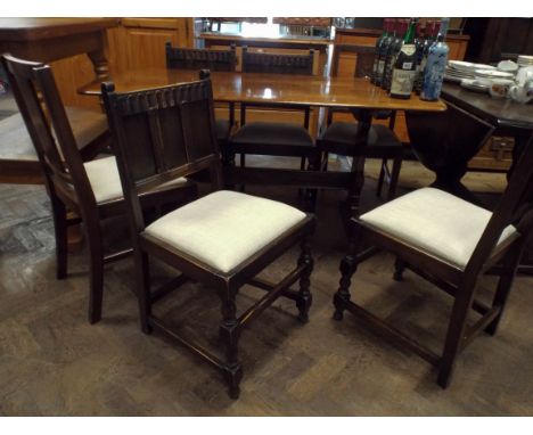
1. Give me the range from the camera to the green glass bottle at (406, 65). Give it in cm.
215.8
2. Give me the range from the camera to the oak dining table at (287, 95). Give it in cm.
222.2
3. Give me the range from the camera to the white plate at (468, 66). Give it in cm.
255.7
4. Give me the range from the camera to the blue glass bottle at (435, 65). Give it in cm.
215.1
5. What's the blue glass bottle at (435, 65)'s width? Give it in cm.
7.3
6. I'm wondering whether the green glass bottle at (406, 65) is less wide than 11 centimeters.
yes
